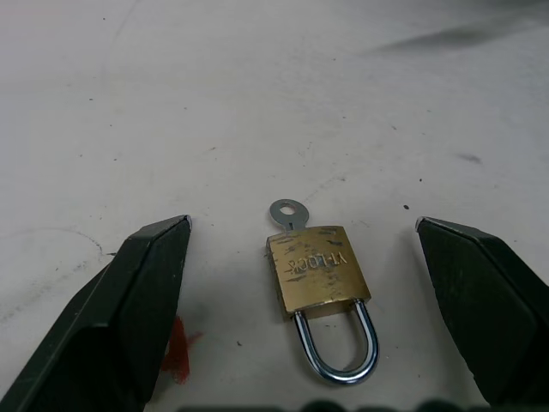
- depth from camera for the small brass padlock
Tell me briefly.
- I'd say 9.1 centimetres.
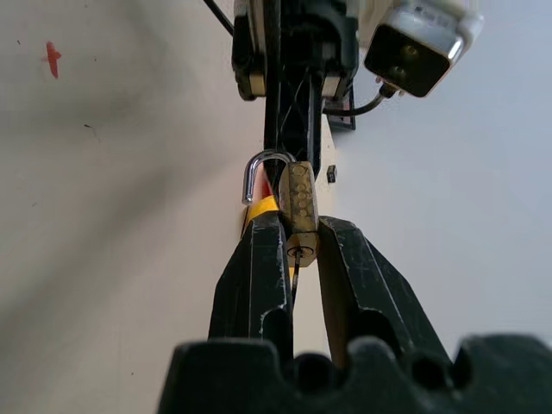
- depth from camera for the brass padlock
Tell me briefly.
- I'd say 10.9 centimetres.
